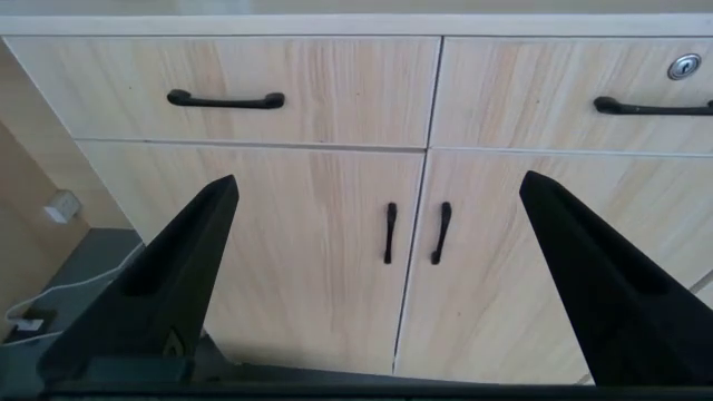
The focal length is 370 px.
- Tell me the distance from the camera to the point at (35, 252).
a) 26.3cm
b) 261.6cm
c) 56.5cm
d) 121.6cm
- d) 121.6cm
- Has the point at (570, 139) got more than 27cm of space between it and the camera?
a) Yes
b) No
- a) Yes
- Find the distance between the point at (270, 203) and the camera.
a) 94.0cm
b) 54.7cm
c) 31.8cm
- b) 54.7cm
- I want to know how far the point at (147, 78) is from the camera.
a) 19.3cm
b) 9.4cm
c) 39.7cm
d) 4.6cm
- c) 39.7cm
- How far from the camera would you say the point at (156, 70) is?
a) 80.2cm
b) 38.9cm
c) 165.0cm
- b) 38.9cm
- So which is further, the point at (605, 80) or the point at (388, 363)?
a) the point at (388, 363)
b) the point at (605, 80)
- a) the point at (388, 363)
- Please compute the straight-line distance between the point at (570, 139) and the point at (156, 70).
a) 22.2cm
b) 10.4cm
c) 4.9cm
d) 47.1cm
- d) 47.1cm
